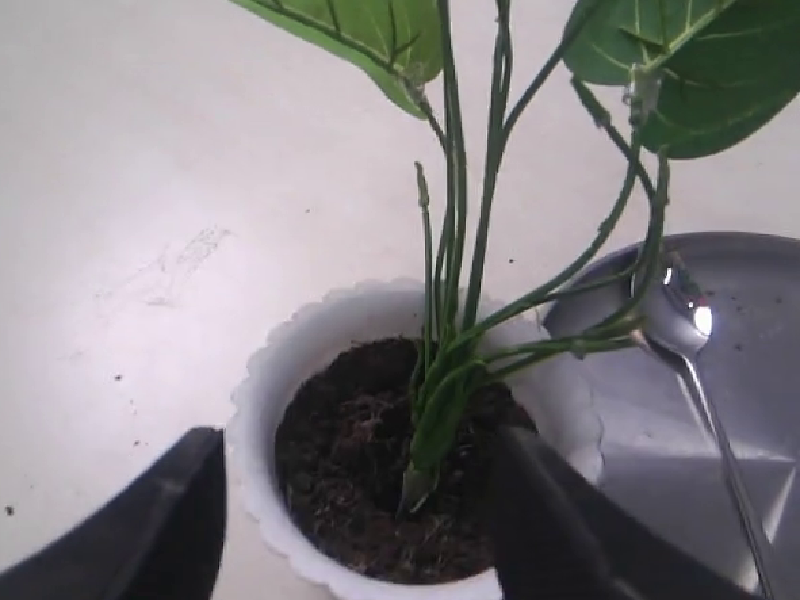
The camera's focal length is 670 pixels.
### How far do I shift left or right to line up with the steel plate seen at (746, 285)? Tell me briefly.
Looks like 20.7 cm to the right.

### Is the spoon seen at (685, 318) left or right of the gripper, and by how much? Tell me briefly.
Approximately 16.8 cm to the right.

### Give the depth of the spoon seen at (685, 318) relative to the camera. Tell me briefly.
Looks like 34.7 cm.

